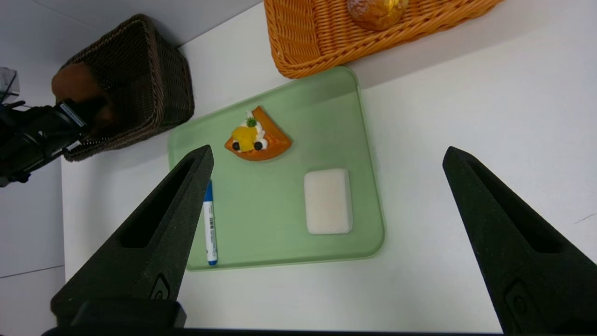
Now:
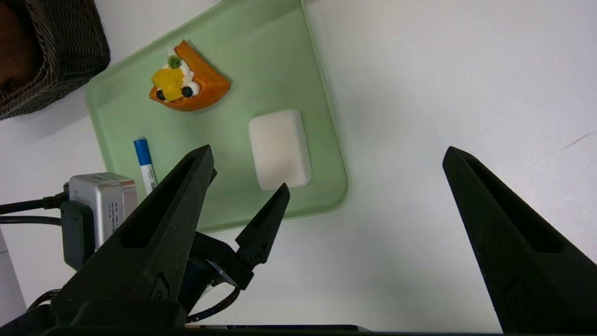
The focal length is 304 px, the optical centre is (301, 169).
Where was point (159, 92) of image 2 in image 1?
[235, 144]
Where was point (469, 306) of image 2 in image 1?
out of view
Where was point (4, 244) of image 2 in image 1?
[62, 260]
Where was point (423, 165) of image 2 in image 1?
[451, 226]
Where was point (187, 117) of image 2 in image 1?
[252, 166]
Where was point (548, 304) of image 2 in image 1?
on the gripper
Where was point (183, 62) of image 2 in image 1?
[258, 123]
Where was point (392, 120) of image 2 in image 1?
[426, 186]
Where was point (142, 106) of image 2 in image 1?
[214, 153]
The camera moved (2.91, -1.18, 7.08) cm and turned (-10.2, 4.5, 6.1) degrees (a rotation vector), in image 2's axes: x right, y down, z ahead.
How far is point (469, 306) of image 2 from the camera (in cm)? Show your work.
In image 1: out of view, so can't triangulate
Depth: about 30.6 cm
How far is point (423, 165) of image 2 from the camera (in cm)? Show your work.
In image 1: (451, 226)
Lens distortion: small
Without the rotation = (451, 226) rotated by (10.2, -4.5, -6.1) degrees = (423, 156)
Disparity in y = 156 - 165 = -9 px, too small to triangulate
Depth: about 30.5 cm
